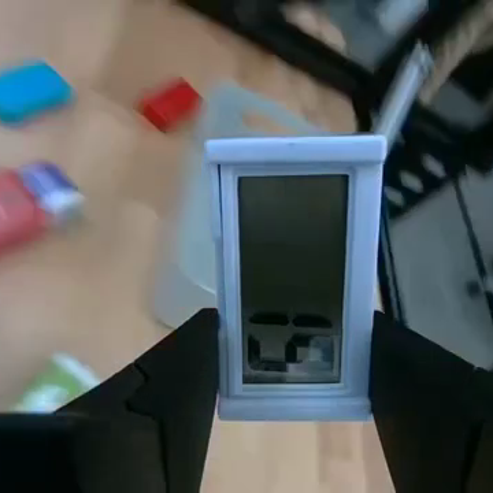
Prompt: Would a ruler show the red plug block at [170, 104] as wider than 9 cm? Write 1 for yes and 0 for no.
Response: 0

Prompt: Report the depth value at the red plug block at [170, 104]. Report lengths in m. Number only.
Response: 0.418

